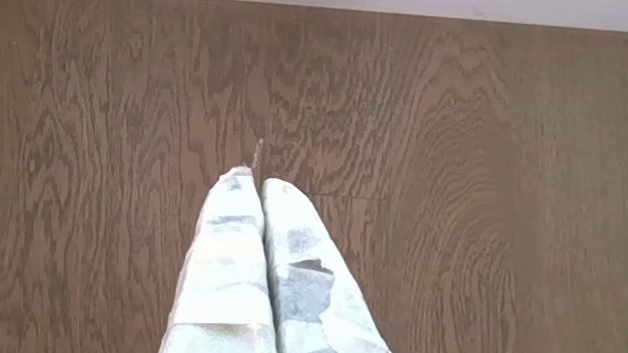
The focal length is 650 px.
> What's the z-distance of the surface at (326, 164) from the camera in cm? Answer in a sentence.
The surface at (326, 164) sits about 69.8cm away.
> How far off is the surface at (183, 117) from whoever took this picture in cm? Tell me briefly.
Maybe 68.7cm.
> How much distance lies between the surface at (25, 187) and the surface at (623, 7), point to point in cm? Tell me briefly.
Estimated: 66.0cm.
